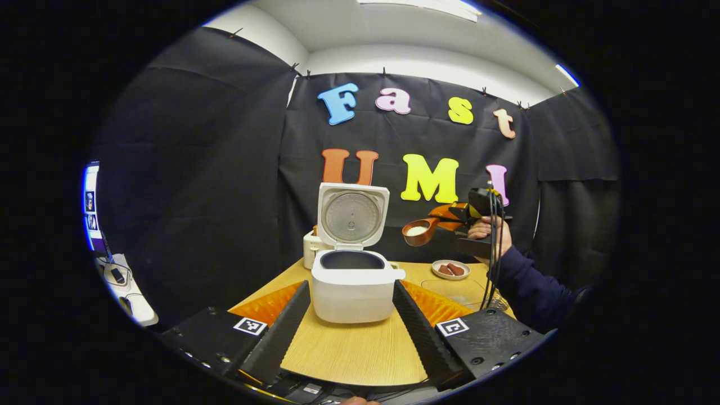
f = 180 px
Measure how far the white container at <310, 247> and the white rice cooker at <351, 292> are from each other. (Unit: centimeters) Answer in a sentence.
A string stretched from the white container at <310, 247> to the white rice cooker at <351, 292> would measure 36.9 centimeters.
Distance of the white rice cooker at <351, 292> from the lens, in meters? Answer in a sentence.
The distance between the lens and the white rice cooker at <351, 292> is 0.343 meters.
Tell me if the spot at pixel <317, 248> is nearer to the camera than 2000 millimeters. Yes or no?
yes
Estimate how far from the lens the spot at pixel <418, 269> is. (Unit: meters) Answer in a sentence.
The camera is separated from the spot at pixel <418, 269> by 0.766 meters.
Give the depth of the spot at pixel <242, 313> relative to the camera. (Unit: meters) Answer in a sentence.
The camera sees the spot at pixel <242, 313> at a depth of 0.071 meters.
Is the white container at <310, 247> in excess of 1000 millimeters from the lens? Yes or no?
no
